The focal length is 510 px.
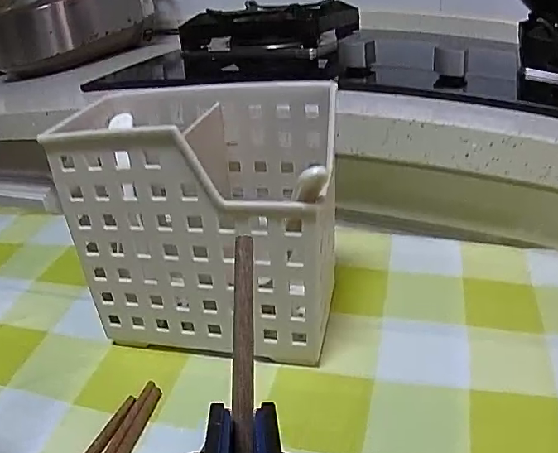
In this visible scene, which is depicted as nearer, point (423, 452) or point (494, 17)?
point (423, 452)

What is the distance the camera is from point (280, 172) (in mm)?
317

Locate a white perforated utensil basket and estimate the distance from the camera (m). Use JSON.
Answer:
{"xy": [195, 247], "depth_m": 0.267}

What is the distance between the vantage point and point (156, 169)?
9.69 inches

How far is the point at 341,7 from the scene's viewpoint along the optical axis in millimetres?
722

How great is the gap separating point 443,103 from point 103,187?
0.32 metres

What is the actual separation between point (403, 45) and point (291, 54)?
0.17 m

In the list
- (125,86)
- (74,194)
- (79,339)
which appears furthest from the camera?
(125,86)

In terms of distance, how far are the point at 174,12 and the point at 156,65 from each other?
19.34 inches

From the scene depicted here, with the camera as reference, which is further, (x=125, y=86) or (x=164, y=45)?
(x=164, y=45)

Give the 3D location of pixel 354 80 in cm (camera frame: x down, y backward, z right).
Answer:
(-14.8, -49.9, 7.7)

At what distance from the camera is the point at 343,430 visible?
250 millimetres

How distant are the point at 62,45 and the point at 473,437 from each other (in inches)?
34.36

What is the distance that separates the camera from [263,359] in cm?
30.1

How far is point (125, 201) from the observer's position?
0.851 ft

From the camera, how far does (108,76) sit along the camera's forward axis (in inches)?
25.45

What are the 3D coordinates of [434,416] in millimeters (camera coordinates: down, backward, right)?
(100, -253, 86)

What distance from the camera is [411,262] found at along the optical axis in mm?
385
